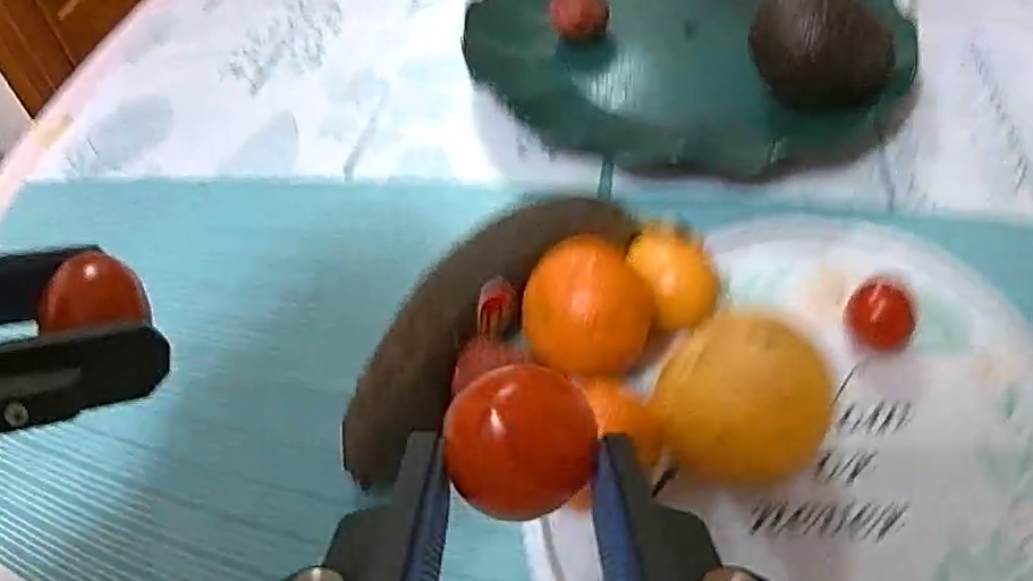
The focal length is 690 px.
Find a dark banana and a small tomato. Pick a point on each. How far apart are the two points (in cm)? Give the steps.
Dark banana: at (448, 310), depth ≈ 23.4 cm
Small tomato: at (879, 312), depth ≈ 21.5 cm
Offset across the image ≈ 14.7 cm
Depth offset = 23.4 - 21.5 = 1.9 cm
Straight-line distance = √(offset across the image² + depth offset²) = √(14.7² + 1.9²) = 14.8 cm
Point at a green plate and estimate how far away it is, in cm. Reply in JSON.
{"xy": [663, 111], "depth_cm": 31.9}
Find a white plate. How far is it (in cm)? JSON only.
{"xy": [992, 514], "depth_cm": 18.1}
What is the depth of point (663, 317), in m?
0.234
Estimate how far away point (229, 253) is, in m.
0.314
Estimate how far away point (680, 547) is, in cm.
8.6
